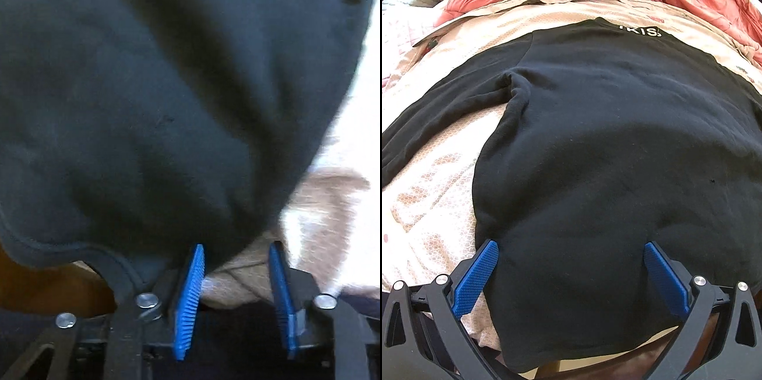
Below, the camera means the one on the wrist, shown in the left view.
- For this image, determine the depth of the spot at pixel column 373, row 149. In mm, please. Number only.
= 105
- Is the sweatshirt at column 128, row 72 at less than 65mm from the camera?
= no
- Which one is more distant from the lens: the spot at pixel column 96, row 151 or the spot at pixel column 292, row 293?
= spot at pixel column 96, row 151
